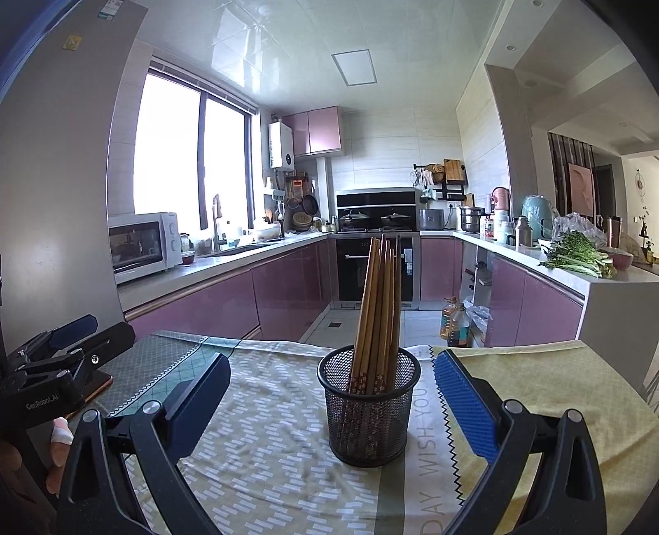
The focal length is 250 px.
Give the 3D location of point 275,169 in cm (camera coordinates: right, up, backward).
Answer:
(-59.1, 122.6, -245.6)

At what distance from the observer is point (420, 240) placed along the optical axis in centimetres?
225.9

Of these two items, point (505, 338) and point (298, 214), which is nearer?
point (505, 338)

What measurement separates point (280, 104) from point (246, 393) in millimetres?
2849

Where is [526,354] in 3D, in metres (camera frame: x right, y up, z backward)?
(0.318, -0.114, -0.309)

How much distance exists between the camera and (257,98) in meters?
1.975

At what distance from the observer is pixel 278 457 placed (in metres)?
0.210

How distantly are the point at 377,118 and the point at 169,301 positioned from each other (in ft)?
9.595

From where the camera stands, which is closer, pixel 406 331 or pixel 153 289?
pixel 153 289

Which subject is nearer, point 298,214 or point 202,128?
point 202,128

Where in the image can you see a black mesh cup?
[370, 405]

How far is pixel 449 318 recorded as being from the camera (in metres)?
1.716

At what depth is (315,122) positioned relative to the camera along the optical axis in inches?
96.66

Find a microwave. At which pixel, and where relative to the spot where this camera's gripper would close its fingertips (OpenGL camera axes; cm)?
[144, 243], offset (-73.1, 19.8, -65.6)

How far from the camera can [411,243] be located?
229.0 centimetres

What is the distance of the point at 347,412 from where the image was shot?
0.594 feet

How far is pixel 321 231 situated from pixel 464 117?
2.097m

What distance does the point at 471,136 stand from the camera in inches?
76.49

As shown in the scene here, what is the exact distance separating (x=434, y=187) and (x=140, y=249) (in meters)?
2.768
